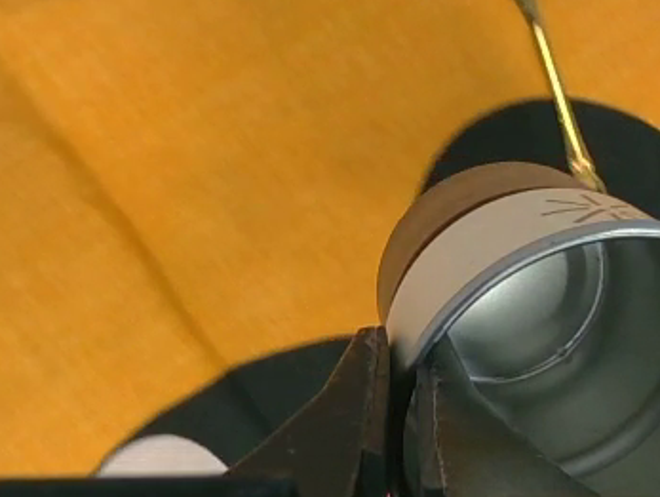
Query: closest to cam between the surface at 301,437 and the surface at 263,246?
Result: The surface at 301,437
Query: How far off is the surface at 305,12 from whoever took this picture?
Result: ~0.283 meters
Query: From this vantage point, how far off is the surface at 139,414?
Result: ~0.310 meters
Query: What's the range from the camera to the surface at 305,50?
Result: ~0.286 meters
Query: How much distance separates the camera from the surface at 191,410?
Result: ~0.311 meters
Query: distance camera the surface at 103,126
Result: ~0.285 meters
